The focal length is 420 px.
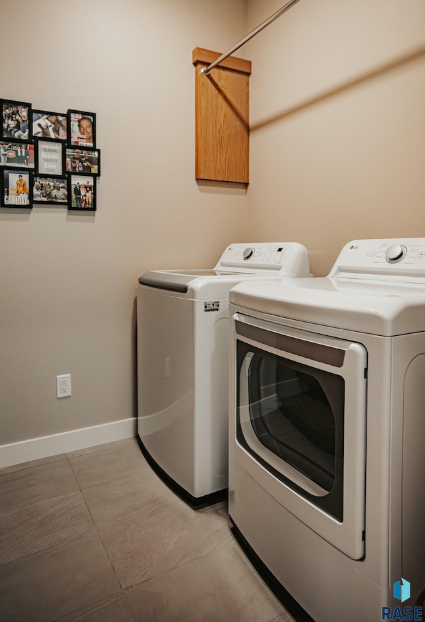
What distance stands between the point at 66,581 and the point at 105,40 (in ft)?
7.54

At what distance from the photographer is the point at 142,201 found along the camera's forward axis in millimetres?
2238

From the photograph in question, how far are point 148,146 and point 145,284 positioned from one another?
2.55 ft

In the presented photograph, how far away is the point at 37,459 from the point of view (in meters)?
2.06

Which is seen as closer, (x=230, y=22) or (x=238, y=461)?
(x=238, y=461)

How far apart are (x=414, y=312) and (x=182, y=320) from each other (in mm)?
926

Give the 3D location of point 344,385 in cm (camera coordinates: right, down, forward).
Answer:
(29, 17, 94)

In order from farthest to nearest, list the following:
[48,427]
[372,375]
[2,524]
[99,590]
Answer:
1. [48,427]
2. [2,524]
3. [99,590]
4. [372,375]

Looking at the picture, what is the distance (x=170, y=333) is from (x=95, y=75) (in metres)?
1.34

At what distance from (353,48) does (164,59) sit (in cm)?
99

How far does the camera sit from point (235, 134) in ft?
8.09

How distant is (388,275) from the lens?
150cm

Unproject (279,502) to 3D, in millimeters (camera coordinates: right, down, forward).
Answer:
(187, 531, 1166)

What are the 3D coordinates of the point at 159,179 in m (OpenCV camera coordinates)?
(-0.29, -0.71, 2.28)

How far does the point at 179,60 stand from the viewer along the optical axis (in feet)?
7.47

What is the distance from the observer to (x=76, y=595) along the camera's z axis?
124 cm

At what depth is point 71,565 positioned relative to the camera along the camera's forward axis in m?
1.36

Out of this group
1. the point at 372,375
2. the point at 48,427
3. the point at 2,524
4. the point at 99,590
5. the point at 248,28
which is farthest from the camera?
the point at 248,28

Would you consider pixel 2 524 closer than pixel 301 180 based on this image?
Yes

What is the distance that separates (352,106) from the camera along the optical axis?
5.95 ft

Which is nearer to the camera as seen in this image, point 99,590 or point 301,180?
point 99,590

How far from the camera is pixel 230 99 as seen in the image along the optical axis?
2.43 meters

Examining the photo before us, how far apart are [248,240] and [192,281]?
3.54 feet
